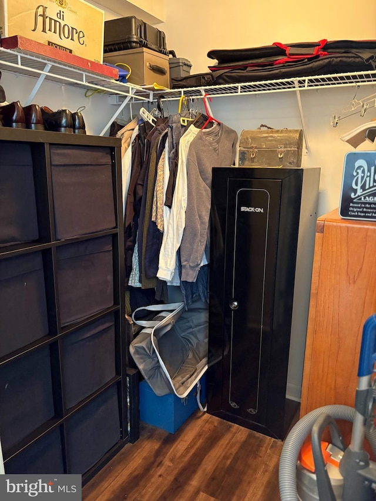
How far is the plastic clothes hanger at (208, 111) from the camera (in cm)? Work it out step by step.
Endpoints: (206, 93), (203, 129)
Actual size: about 20.1 cm
Size in pixels = sqrt((206 - 203)^2 + (129 - 93)^2) = 36 px
Focal length: about 370 px
Distance = focal length * actual size / size in pixels = 370 * 20.1 / 36 = 206.6 cm
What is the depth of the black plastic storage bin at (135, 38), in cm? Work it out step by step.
Endpoints: (104, 34), (165, 35)
Actual size: about 32.8 cm
Size in pixels = sqrt((165 - 104)^2 + (35 - 34)^2) = 61 px
Distance = focal length * actual size / size in pixels = 370 * 32.8 / 61 = 199.0 cm
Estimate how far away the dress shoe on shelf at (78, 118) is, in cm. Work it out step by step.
Endpoints: (80, 106), (82, 134)
Actual size: about 11.0 cm
Size in pixels = sqrt((82 - 80)^2 + (134 - 106)^2) = 28 px
Distance = focal length * actual size / size in pixels = 370 * 11.0 / 28 = 145.4 cm
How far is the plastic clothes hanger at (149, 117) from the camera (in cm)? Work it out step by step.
Endpoints: (139, 110), (155, 124)
Actual size: about 11.4 cm
Size in pixels = sqrt((155 - 139)^2 + (124 - 110)^2) = 21 px
Distance = focal length * actual size / size in pixels = 370 * 11.4 / 21 = 200.9 cm
